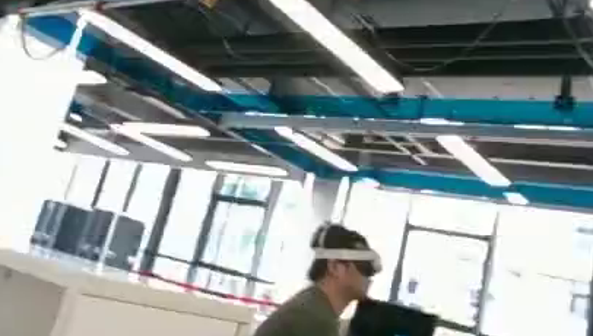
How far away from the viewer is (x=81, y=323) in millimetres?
483

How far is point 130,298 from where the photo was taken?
515 mm

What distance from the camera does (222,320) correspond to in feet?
1.929

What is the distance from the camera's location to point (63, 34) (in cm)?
472.3
